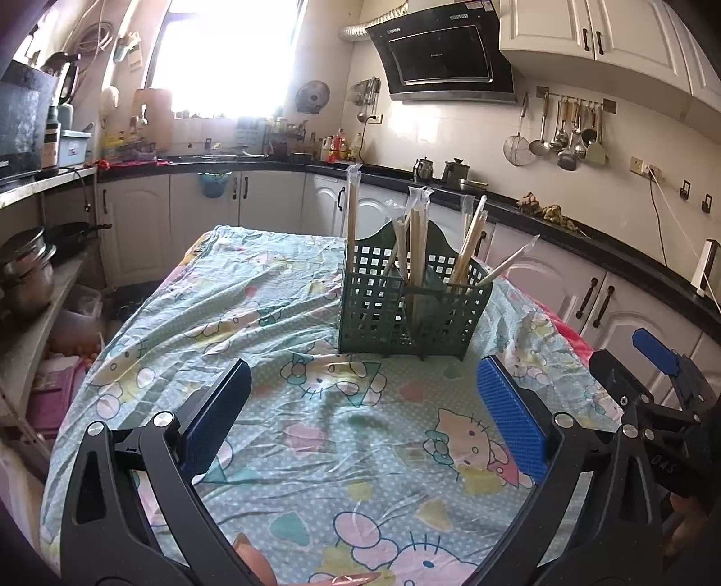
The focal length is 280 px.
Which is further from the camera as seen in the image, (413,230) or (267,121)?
(267,121)

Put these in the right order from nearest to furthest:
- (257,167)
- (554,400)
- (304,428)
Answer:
(304,428)
(554,400)
(257,167)

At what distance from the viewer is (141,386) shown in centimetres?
20.8

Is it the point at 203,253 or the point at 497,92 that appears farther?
the point at 497,92

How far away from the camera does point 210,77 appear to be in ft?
4.426

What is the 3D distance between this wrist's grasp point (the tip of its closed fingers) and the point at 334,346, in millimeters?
210

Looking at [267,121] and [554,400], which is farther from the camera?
[267,121]

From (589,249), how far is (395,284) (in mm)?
640

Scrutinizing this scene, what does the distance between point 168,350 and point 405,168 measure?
5.735 feet

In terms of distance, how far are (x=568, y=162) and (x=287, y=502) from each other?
58.26 inches

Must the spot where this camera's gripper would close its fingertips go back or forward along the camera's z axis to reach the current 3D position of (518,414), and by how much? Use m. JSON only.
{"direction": "back", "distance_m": 0.057}

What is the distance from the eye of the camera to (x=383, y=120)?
5.797 feet

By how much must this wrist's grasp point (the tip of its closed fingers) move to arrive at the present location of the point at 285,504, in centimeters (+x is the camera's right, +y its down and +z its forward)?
(-5.4, 12.4, 2.2)

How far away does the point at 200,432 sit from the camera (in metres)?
0.064

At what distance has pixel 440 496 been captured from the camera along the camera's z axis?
0.564 feet

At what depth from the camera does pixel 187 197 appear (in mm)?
1202

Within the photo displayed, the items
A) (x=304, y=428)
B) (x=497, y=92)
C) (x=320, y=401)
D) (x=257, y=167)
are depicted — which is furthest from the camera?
(x=257, y=167)

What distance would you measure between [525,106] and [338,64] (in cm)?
164.5

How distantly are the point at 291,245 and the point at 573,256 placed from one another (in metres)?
0.763

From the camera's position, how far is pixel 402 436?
0.230m

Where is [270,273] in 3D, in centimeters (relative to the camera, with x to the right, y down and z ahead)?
(-16.4, -2.6, 49.1)

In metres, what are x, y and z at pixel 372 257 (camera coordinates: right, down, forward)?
(0.016, -0.039, 0.354)

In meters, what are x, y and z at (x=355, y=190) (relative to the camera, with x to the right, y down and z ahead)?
(-0.006, -0.115, 0.318)

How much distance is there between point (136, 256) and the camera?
44.44 inches

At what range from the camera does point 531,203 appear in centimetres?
99.1

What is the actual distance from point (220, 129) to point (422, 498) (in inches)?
85.66

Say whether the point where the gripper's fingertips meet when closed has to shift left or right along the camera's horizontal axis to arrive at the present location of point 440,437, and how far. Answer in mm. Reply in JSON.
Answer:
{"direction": "right", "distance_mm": 78}
